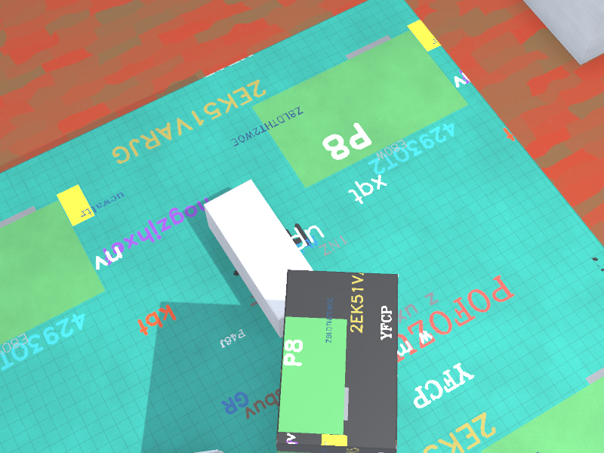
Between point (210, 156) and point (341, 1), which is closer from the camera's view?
point (210, 156)

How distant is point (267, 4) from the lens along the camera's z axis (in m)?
1.684

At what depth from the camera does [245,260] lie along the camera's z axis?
649 millimetres

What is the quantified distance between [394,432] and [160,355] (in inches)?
9.62

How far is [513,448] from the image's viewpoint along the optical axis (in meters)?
0.625

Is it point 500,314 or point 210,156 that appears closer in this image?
point 500,314

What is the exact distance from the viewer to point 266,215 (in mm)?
664

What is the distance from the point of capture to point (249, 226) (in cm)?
66.1

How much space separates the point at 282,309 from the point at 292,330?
0.469ft

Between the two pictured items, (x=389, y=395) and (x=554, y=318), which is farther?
(x=554, y=318)

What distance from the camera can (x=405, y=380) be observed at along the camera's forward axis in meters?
0.648

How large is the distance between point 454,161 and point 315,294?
10.63 inches

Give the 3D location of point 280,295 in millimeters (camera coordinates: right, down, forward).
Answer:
(-15, 48, 636)

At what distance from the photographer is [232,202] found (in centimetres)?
66.9

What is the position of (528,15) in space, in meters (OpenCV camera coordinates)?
(0.409, -0.381, 1.665)

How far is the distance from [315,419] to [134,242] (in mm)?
281

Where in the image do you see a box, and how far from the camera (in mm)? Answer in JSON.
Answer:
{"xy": [339, 363], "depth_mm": 481}

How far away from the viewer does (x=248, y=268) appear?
2.119 ft
